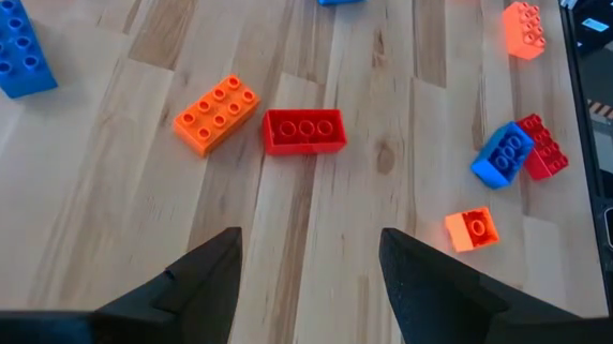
Work out how much the end effector should move sideways and vertically to point at the blue block seen at 21,73. [cm]
left 19.0 centimeters; up 4.7 centimeters

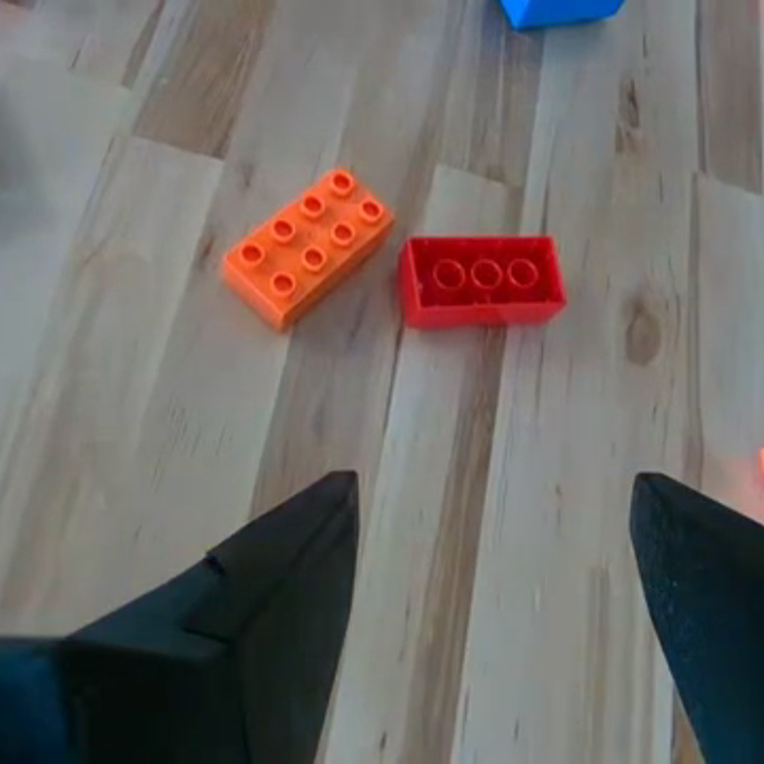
Work out how much the end effector should move sideways and vertically to point at the red block seen at 470,279. [cm]
left 0.0 centimeters; up 0.2 centimeters

